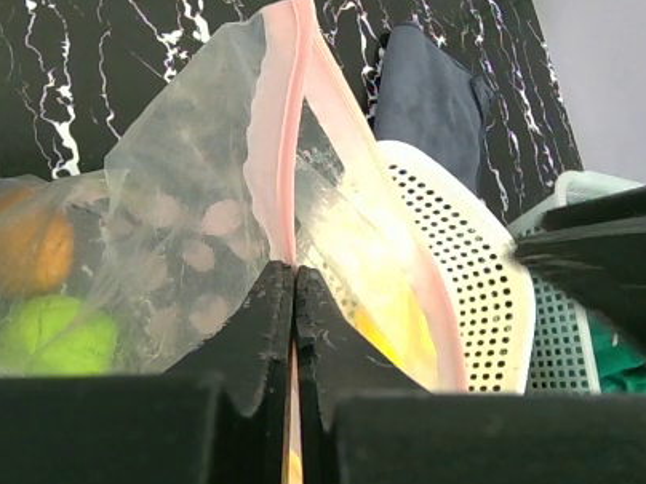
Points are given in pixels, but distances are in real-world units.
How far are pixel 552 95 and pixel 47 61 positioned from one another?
68.8cm

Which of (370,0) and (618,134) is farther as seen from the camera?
(618,134)

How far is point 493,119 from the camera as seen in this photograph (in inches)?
30.20

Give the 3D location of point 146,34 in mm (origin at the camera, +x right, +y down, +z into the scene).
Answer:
(-144, -169, 490)

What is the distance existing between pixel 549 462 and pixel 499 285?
23.05 inches

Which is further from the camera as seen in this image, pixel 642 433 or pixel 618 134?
pixel 618 134

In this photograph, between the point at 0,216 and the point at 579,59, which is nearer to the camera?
the point at 0,216

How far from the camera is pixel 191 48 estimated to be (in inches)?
20.19

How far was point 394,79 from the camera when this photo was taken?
0.638 meters

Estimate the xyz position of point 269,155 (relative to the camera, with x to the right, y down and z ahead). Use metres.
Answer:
(-0.014, -0.022, 0.157)

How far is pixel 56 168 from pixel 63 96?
0.182 feet

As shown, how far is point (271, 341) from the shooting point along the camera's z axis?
95mm

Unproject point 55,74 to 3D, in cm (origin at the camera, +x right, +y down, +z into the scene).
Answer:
(-19.4, -12.2, 43.7)

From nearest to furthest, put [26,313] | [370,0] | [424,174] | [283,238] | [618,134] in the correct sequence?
[283,238] < [26,313] < [424,174] < [370,0] < [618,134]

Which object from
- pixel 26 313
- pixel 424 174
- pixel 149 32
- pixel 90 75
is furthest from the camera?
pixel 424 174

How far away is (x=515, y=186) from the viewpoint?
2.514 ft

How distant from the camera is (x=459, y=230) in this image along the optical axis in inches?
23.04

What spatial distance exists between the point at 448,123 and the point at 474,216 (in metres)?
0.146

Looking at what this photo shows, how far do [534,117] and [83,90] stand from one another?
23.64 inches

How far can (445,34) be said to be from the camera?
29.41 inches

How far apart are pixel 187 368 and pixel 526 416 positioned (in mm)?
59

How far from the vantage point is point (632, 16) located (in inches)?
33.51

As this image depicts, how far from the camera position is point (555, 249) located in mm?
294
